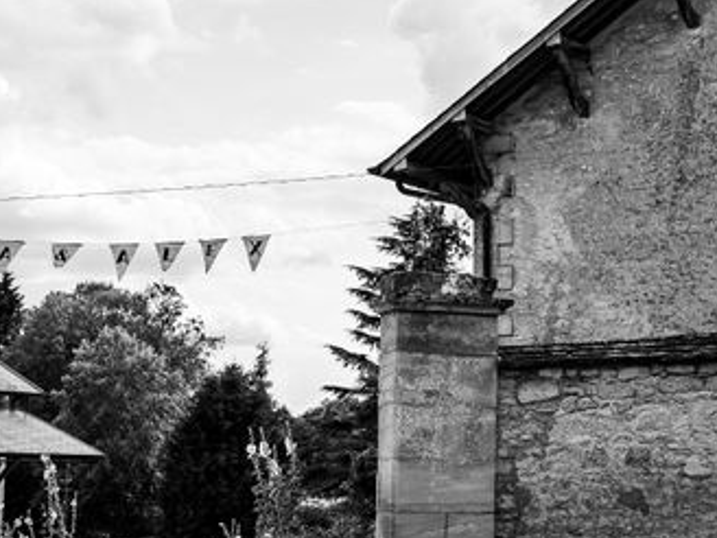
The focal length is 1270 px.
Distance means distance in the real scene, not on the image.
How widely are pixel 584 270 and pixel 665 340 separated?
3877 millimetres

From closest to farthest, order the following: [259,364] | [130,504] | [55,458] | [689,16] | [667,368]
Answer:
[667,368] < [689,16] < [55,458] < [259,364] < [130,504]

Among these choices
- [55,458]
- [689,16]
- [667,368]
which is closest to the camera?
[667,368]

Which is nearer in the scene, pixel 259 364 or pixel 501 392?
pixel 501 392

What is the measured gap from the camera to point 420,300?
28.5 feet

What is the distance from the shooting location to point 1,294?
52.4 m

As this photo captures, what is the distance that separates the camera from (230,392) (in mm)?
32103

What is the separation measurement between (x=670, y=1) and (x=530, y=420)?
17.9 ft

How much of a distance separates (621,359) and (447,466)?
4.43 ft

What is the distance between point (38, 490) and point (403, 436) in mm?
26859

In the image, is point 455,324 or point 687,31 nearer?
point 455,324

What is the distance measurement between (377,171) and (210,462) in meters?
19.3

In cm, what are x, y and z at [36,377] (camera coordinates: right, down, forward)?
(-1183, 393, 4798)

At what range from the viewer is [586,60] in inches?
483

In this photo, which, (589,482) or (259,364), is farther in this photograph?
(259,364)

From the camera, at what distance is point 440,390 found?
8568 millimetres

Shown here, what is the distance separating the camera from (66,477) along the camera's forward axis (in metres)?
35.6

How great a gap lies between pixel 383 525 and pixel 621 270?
4286 millimetres

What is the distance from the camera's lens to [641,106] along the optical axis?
12.0 metres

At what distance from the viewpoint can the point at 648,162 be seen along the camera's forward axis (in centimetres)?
1184

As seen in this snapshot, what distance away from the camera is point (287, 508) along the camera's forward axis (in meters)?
14.1

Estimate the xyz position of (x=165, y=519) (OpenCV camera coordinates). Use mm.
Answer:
(-4680, 6054, 31836)

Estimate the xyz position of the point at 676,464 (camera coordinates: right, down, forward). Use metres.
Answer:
(2.00, 1.23, 8.02)
